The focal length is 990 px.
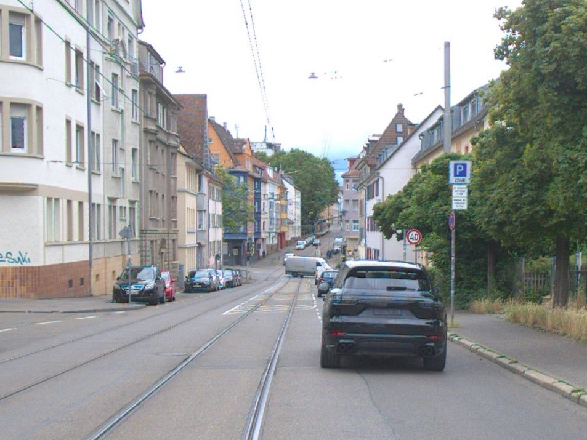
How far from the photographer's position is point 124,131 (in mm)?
58243

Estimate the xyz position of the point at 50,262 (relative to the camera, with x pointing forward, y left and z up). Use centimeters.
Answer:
(4106, 975, -167)

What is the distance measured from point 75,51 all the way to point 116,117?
25.8 ft

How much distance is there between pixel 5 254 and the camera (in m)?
39.0

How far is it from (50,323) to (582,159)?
20.1 metres

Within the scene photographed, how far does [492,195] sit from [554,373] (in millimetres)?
9347

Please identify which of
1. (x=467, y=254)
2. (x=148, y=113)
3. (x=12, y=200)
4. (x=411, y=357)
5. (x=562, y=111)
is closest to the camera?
(x=411, y=357)

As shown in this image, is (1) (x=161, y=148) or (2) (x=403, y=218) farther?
(1) (x=161, y=148)

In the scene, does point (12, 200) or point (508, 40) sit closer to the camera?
point (508, 40)

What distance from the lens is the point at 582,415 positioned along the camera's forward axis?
10.9 metres

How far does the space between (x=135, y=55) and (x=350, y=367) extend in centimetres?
4806

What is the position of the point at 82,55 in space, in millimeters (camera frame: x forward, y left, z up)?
(47453, 9669, 7215)

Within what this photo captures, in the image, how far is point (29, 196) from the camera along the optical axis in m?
39.5

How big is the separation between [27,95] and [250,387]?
28500mm

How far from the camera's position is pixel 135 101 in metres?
60.0

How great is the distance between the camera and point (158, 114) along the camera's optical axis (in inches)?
2927

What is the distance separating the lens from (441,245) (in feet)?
120

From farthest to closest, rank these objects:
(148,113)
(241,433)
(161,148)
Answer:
(161,148), (148,113), (241,433)

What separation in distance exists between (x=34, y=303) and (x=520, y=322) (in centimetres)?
2033

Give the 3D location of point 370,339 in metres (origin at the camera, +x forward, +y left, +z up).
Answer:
(14.46, -1.12, -1.66)

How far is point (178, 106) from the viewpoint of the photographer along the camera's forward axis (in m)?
80.0

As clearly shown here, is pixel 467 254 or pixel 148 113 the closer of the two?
pixel 467 254

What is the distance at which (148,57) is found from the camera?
71.4 metres
